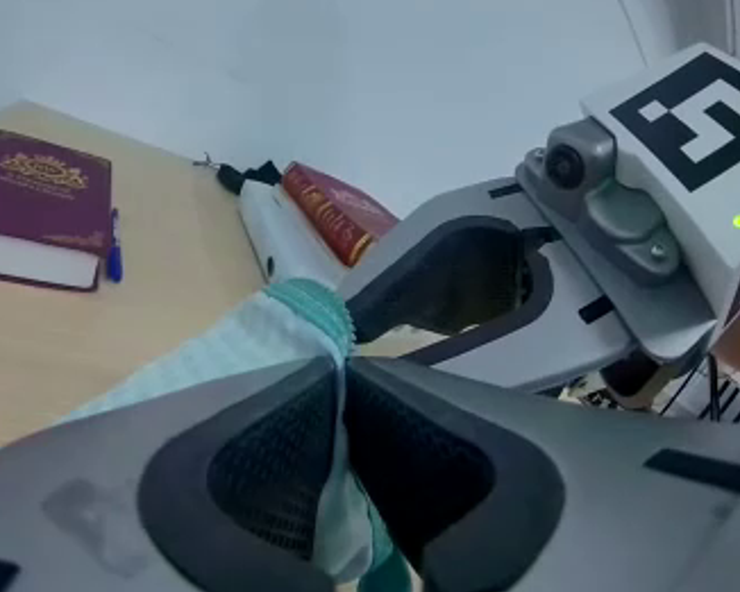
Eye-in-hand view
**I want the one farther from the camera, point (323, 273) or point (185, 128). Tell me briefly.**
Point (185, 128), it's more distant.

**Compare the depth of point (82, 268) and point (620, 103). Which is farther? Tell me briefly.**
The farther one is point (82, 268).

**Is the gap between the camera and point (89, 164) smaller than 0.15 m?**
no

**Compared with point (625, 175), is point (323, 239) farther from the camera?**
yes

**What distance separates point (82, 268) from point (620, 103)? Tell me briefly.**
It comes to 0.364 m.

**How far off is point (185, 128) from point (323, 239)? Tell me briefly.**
The distance is about 0.467 m.

